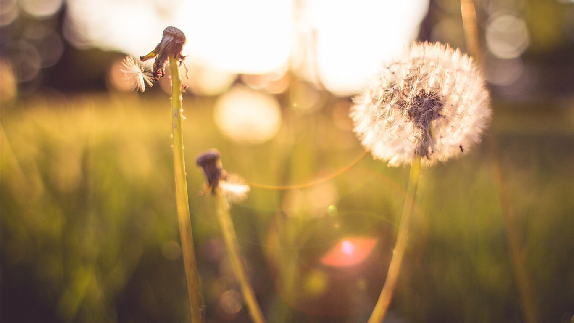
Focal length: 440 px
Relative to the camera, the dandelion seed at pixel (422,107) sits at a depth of 159 mm.
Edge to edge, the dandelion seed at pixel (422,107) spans 49 mm.
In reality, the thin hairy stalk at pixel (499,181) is 3 mm wide.
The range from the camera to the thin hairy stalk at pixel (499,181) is 162 mm.
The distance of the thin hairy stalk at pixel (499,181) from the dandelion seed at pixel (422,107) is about 40 mm.
